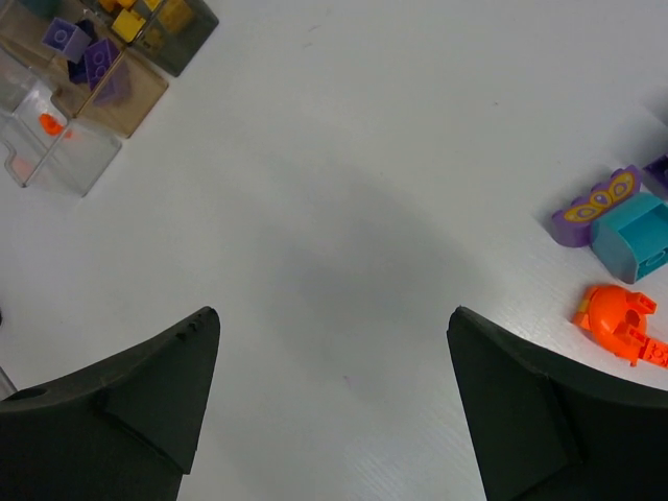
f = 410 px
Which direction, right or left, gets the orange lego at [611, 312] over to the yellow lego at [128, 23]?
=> Left
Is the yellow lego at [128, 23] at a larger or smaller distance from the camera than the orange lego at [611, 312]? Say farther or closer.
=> Farther
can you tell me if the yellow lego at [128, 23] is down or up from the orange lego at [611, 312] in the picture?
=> Up
